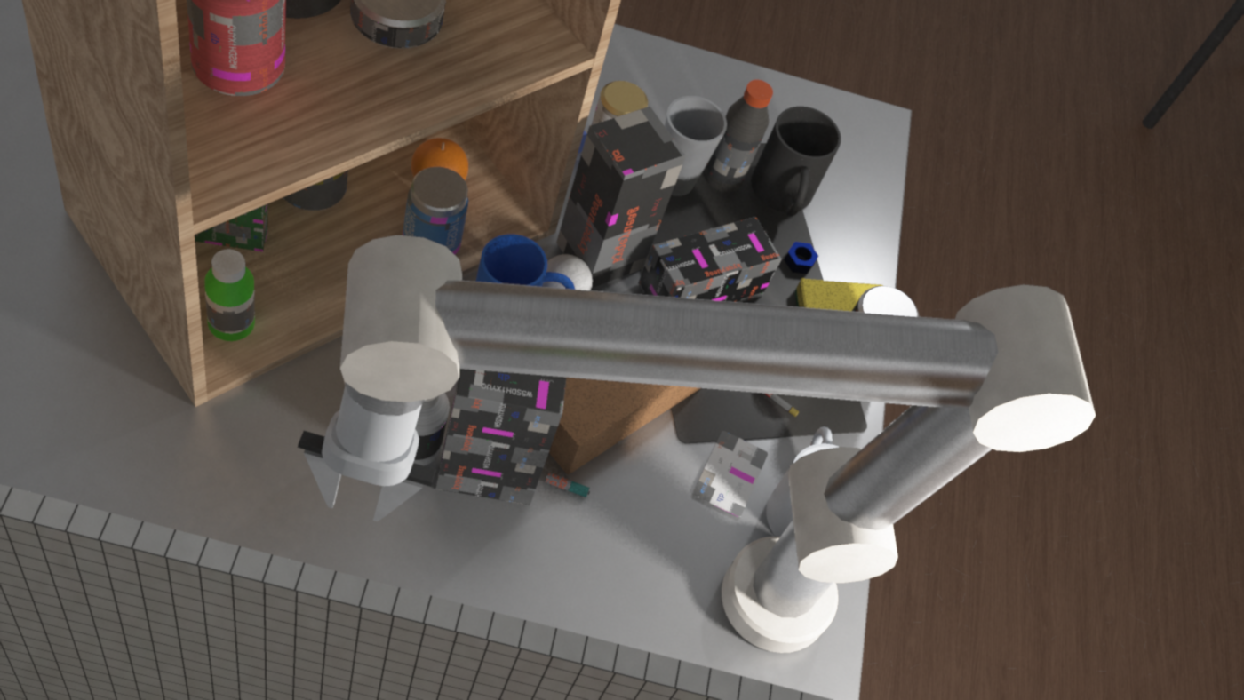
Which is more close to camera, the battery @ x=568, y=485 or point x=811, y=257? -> the battery @ x=568, y=485
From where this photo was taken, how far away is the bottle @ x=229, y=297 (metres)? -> 1.33 m
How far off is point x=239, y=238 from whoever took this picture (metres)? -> 1.43 m
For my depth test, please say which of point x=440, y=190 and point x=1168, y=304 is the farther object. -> point x=1168, y=304
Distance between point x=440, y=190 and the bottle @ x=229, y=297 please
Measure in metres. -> 0.24 m
